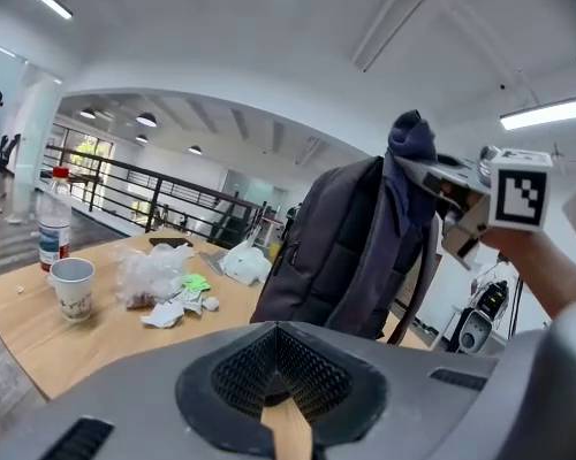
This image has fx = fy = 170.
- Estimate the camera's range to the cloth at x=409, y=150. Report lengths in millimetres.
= 184
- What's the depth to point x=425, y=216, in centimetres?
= 22.1
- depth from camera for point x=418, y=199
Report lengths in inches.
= 8.3
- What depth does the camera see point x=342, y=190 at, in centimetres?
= 25.4
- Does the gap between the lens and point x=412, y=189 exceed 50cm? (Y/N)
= N
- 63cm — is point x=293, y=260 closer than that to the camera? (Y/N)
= Y
